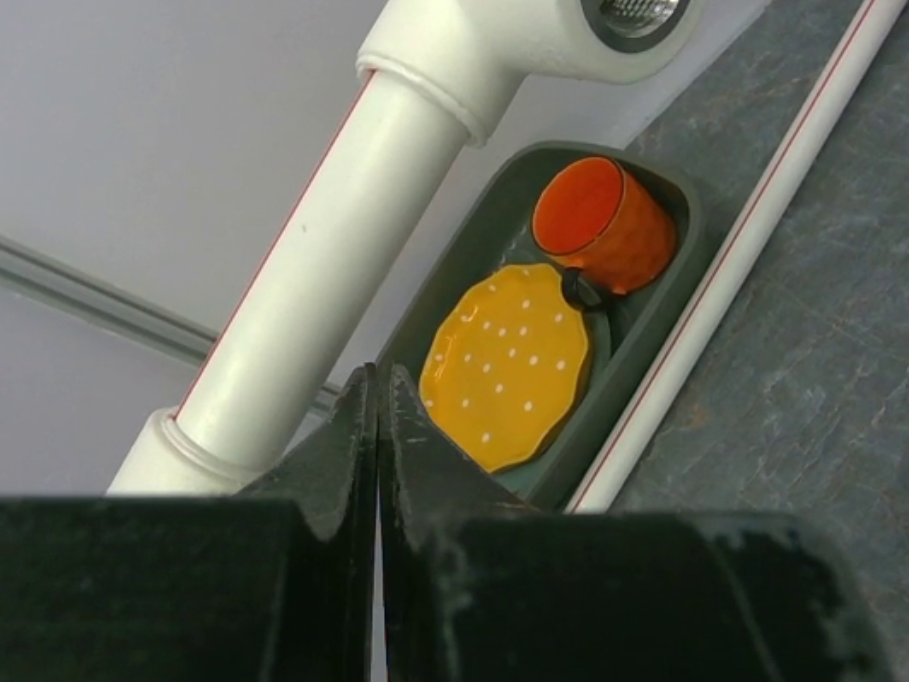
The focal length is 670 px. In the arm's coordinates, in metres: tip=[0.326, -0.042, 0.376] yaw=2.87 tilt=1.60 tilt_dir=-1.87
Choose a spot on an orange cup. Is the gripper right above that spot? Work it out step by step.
Orange cup: pixel (600, 223)
Going straight down, the gripper lands at: (380, 382)
Offset right in the picture ~ -0.055 m (as if seen from straight overhead; perspective puts the point's pixel right of the landing spot)
Offset up in the picture ~ 0.293 m
Picture right, in the arm's axes = (cos(yaw), sin(yaw)) = (cos(2.87), sin(2.87)) = (-0.963, 0.268)
Picture up, in the arm's axes = (-sin(yaw), cos(yaw)) = (-0.268, -0.963)
Move = offset right * picture right + offset up * picture up = -0.055 * (-0.963, 0.268) + 0.293 * (-0.268, -0.963) = (-0.026, -0.297) m
New position = tip + move = (0.326, -0.042) + (-0.026, -0.297) = (0.300, -0.339) m
Length of the move = sqrt((-0.026)**2 + (-0.297)**2) = 0.298 m
Lined up (within 0.02 m)? 0.298 >= 0.02, so no
